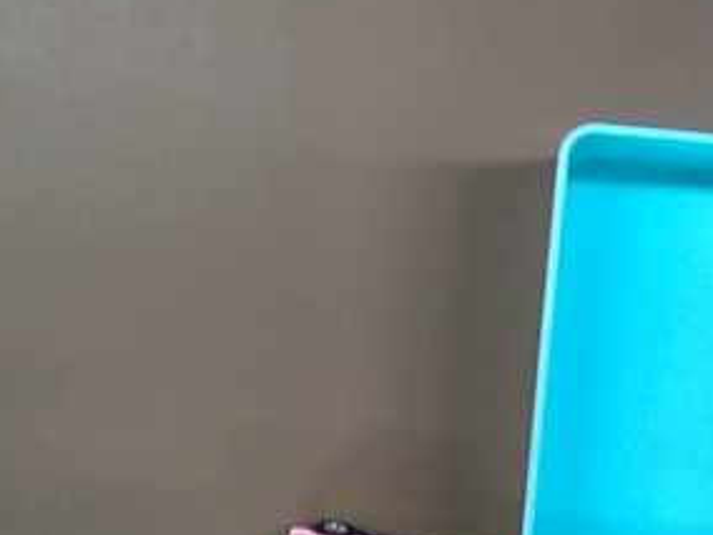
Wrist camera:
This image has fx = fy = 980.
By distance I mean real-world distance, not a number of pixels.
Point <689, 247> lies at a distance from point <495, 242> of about 95mm.
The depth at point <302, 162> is 494mm.
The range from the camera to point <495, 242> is 484mm.
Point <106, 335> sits 515mm from the camera.
